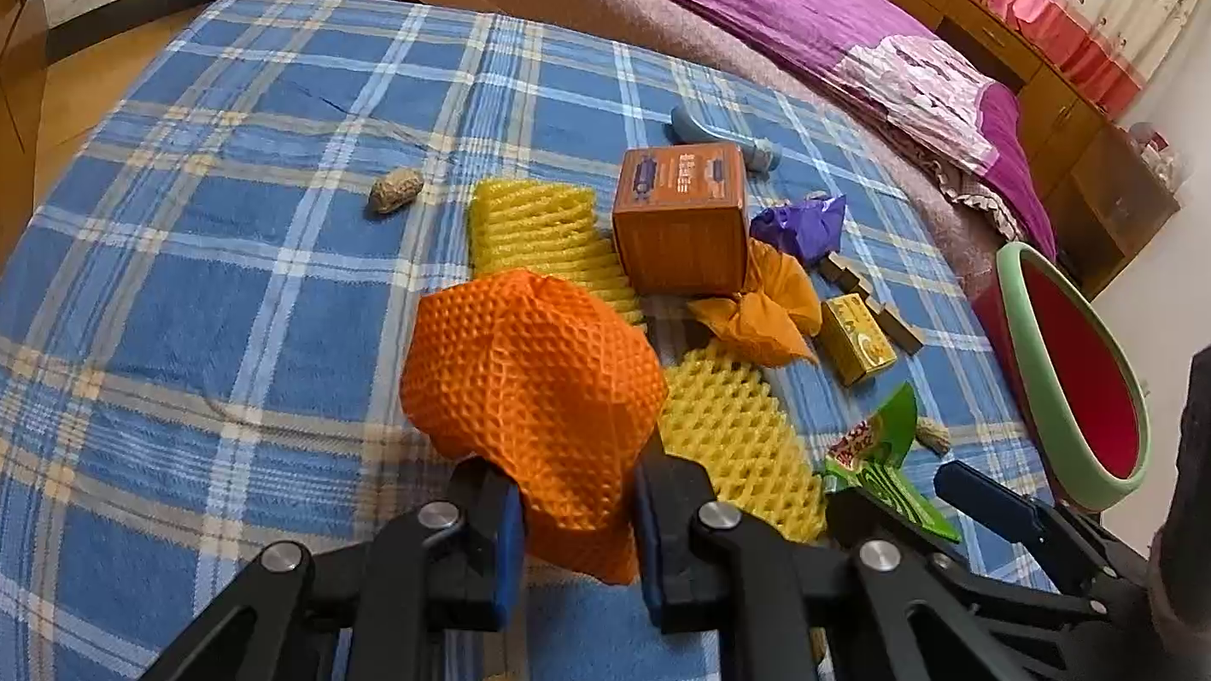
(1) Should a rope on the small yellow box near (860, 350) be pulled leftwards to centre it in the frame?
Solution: yes
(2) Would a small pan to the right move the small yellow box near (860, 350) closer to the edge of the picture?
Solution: no
